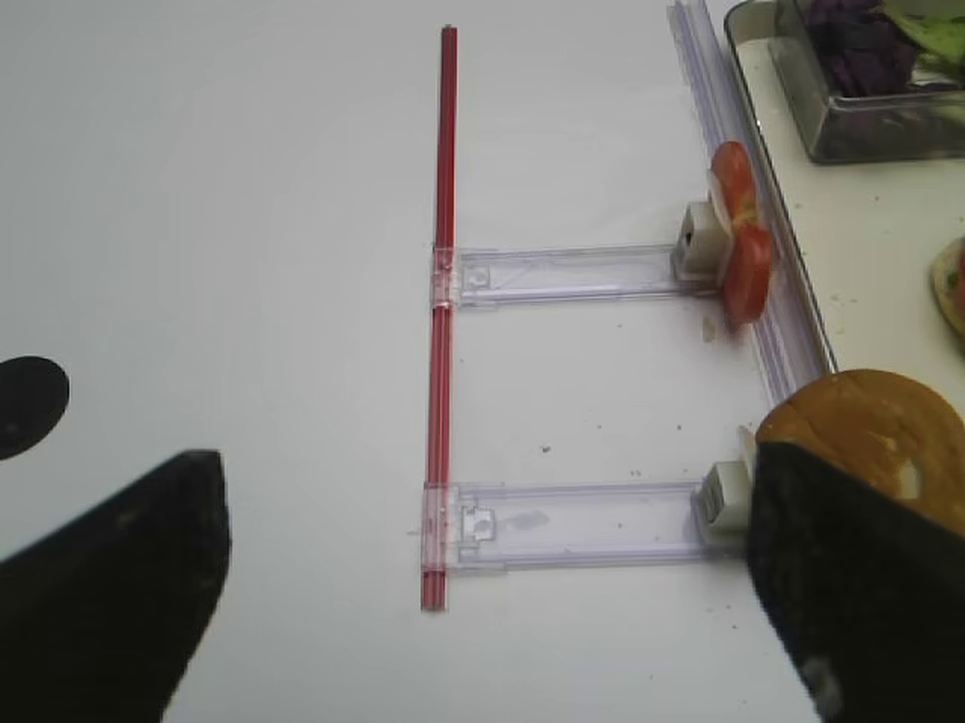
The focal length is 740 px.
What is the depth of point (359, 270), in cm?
41.6
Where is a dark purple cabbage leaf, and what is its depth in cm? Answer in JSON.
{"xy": [866, 53], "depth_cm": 45.7}
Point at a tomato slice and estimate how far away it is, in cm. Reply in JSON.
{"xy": [748, 270], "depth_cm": 33.8}
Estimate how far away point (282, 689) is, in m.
0.301
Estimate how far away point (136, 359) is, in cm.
39.2
